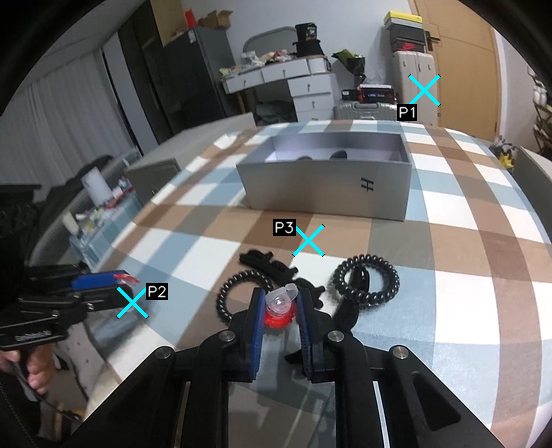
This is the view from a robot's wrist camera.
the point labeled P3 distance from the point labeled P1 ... 163.3 centimetres.
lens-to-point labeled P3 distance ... 20.5 centimetres.
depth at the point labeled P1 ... 97.0 centimetres.
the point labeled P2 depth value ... 13.4 centimetres.
